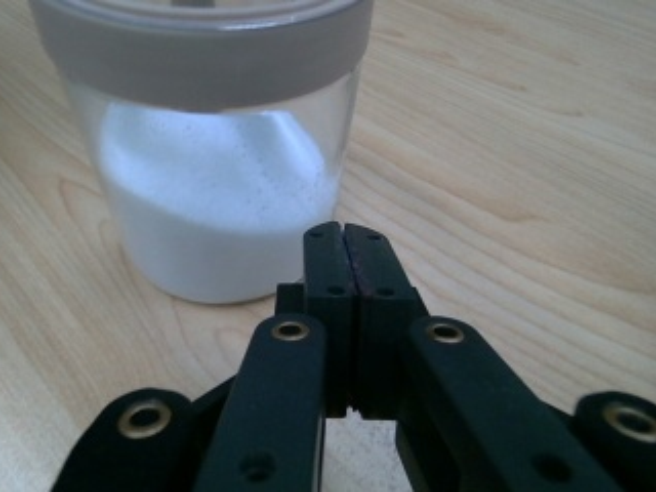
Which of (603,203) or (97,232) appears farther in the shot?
(603,203)

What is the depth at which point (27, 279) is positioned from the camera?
0.476 ft

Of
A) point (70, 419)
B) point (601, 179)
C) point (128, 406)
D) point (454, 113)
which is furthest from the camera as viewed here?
point (454, 113)

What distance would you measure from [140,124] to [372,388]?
72 millimetres

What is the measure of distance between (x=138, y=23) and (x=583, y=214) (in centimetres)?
19.0

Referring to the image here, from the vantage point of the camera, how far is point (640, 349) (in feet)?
0.515

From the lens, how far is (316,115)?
10.5cm

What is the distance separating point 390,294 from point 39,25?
9.1 cm

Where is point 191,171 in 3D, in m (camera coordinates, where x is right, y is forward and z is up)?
(-0.032, 0.103, 0.018)

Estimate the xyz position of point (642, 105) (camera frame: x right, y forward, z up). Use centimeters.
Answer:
(18.1, 26.5, 8.1)

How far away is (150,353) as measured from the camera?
0.134m

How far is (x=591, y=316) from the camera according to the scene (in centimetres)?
16.4

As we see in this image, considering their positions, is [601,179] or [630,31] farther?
[630,31]

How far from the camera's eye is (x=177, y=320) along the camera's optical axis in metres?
0.142

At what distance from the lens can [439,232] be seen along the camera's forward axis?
182mm

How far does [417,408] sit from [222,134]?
0.067 metres

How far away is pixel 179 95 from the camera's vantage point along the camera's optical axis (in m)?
0.087

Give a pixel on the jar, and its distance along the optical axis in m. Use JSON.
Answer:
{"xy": [210, 132], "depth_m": 0.095}
